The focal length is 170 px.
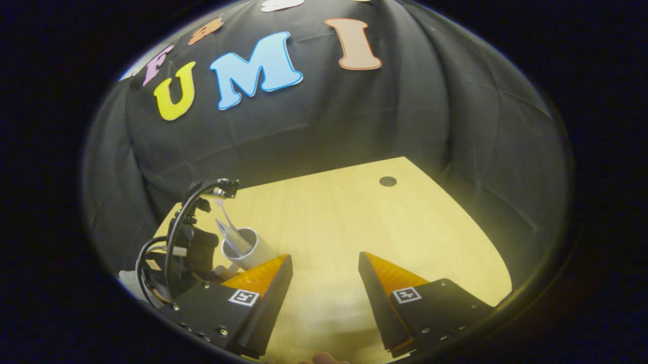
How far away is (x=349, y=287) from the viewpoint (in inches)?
8.91

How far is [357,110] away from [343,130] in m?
0.095

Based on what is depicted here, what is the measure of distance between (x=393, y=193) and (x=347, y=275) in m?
0.283

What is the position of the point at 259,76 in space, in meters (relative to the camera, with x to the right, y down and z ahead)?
(-0.229, -0.445, 0.412)

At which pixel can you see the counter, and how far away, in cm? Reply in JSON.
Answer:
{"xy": [354, 217], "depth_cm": 38.0}

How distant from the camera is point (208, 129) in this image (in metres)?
0.518

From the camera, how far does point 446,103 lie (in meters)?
0.419

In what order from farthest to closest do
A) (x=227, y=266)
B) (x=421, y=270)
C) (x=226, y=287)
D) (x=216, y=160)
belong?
(x=216, y=160) > (x=227, y=266) > (x=421, y=270) > (x=226, y=287)

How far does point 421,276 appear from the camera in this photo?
0.207m

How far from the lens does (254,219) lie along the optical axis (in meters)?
0.429

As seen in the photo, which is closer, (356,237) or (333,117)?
(356,237)

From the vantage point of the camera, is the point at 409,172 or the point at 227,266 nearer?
the point at 227,266

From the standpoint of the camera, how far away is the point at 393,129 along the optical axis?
545mm

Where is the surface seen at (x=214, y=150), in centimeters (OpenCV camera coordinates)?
(-47.8, -17.9, 57.4)

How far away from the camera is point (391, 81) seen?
0.426 m

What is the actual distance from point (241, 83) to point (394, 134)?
625 mm

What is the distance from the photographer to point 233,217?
0.450 meters

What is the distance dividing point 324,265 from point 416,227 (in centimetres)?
21.8
